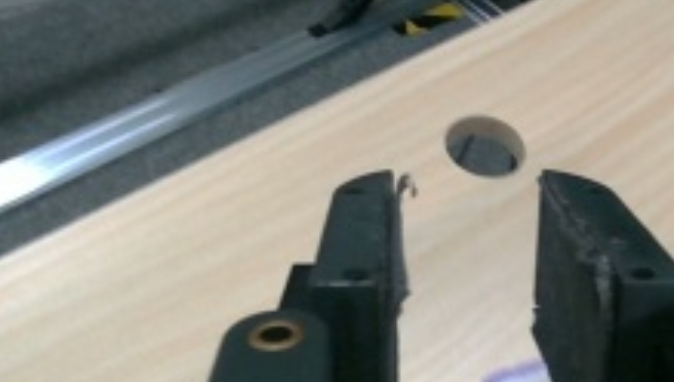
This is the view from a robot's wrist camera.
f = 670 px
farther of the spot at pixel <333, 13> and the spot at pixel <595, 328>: The spot at pixel <333, 13>
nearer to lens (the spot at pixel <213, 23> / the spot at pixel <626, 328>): The spot at pixel <626, 328>
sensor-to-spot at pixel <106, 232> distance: 0.4 meters
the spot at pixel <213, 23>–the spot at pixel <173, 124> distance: 0.3 meters
